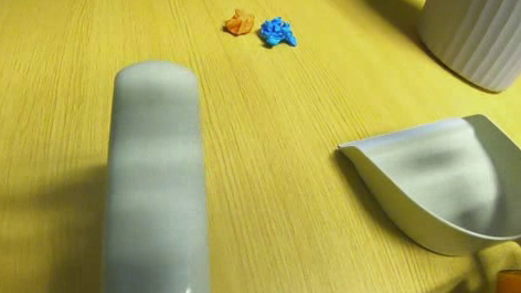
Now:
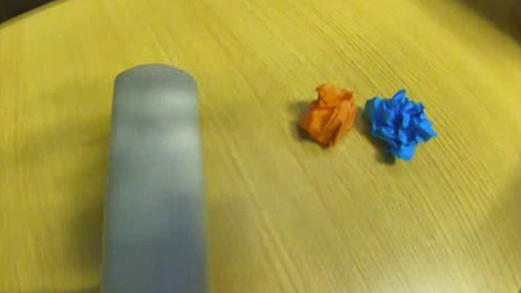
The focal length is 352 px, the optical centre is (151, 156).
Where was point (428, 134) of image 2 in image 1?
[293, 43]
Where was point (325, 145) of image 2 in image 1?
[235, 35]
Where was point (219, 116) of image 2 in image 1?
[181, 18]
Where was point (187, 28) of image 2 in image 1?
out of view
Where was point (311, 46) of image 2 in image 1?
[244, 6]
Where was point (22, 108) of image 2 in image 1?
[86, 2]
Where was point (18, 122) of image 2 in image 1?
[82, 6]
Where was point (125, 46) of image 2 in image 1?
out of view
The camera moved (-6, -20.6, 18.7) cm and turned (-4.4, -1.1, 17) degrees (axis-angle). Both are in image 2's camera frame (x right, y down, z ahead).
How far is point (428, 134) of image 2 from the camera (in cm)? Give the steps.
In image 1: (293, 43)
Lens distortion: too large to triangulate
Depth by eye ≈ 16.7 cm
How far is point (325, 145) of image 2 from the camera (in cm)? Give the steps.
In image 1: (235, 35)
Lens distortion: too large to triangulate
Depth by eye ≈ 18.9 cm
